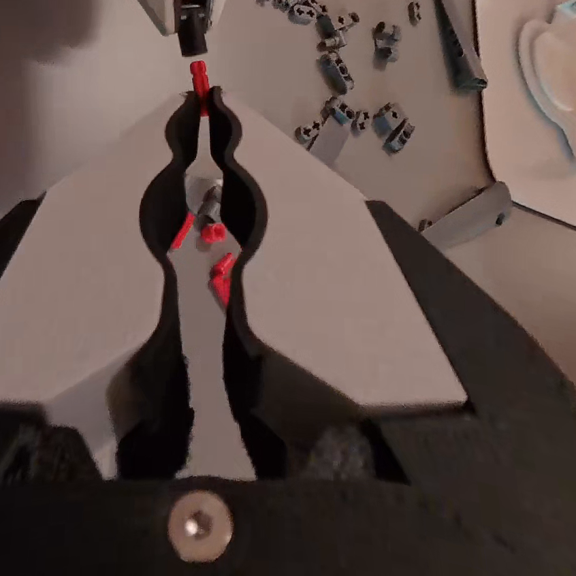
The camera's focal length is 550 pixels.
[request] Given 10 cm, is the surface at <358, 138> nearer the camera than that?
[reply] no
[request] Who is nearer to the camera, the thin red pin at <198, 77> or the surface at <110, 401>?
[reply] the surface at <110, 401>
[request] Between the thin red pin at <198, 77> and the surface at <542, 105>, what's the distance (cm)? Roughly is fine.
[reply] 34 cm
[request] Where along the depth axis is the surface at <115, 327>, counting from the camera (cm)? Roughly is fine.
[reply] 7 cm
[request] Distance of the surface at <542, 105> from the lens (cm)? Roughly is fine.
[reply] 40 cm
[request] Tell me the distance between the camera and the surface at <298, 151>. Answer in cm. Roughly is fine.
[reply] 11 cm
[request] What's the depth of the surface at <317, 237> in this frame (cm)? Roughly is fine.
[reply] 9 cm
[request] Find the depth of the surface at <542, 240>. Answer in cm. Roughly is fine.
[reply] 39 cm
